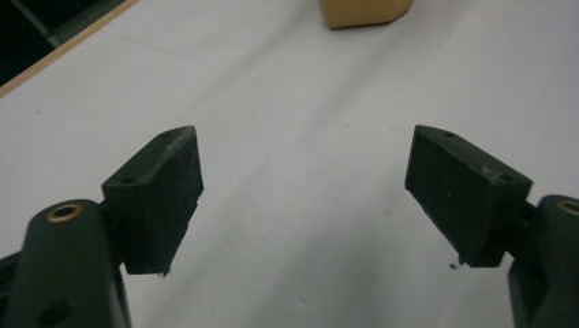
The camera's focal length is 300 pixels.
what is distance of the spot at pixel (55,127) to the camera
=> 0.246 m
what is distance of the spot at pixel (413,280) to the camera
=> 0.113 m
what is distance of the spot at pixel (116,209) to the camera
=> 0.074 m
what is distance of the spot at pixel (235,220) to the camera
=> 0.149 m
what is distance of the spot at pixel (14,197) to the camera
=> 0.206 m
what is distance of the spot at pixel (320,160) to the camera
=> 0.156 m
